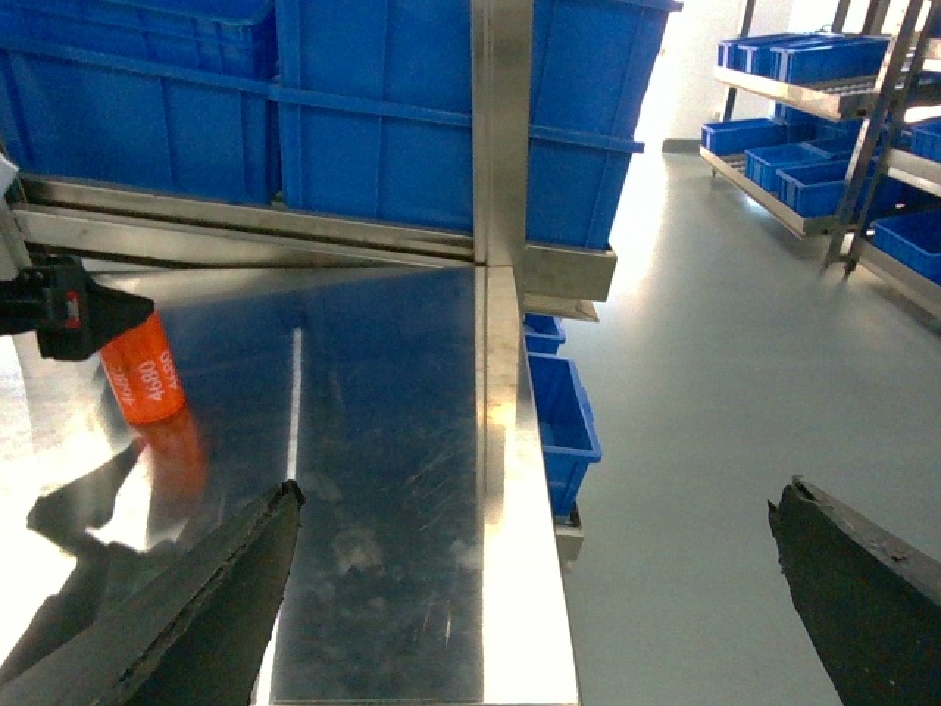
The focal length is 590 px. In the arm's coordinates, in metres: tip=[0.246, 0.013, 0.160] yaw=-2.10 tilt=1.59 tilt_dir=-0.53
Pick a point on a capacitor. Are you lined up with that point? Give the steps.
Capacitor: at (146, 380)
Where the gripper would land if it went straight down: below the image
Offset right in the image ~ -0.268 m
Offset up in the image ~ 0.306 m
Image right, in the arm's axes = (cos(yaw), sin(yaw)) = (cos(-2.10), sin(-2.10)) = (-0.505, -0.863)
Image up, in the arm's axes = (-sin(yaw), cos(yaw)) = (0.863, -0.505)
Move = offset right * image right + offset up * image up = -0.268 * (-0.505, -0.863) + 0.306 * (0.863, -0.505) = (0.399, 0.077) m
Goal = tip + move = (0.246, 0.013) + (0.399, 0.077) = (0.645, 0.090) m
Length of the move = sqrt(0.399**2 + 0.077**2) = 0.406 m
Lined up (within 0.02 m)? 0.406 >= 0.02, so no
